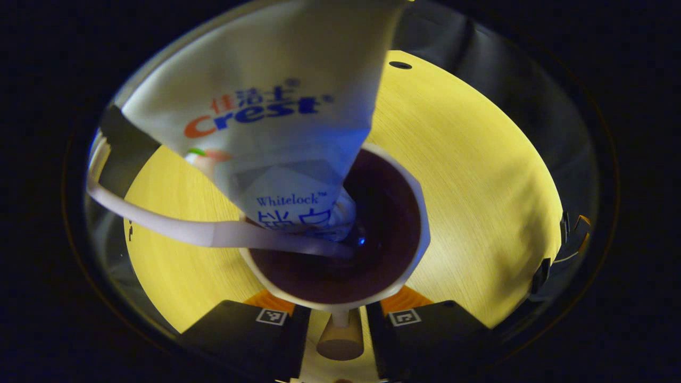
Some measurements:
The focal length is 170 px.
From the lens, the yellow desktop located at (479, 175) is about 0.168 m away.
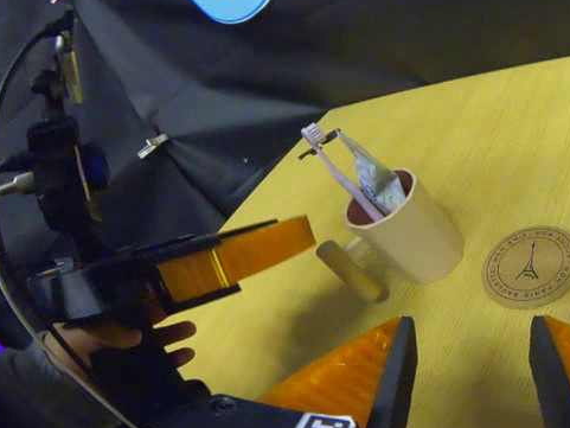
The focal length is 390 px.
From the lens, the point at (180, 176) is about 1.252 m away.
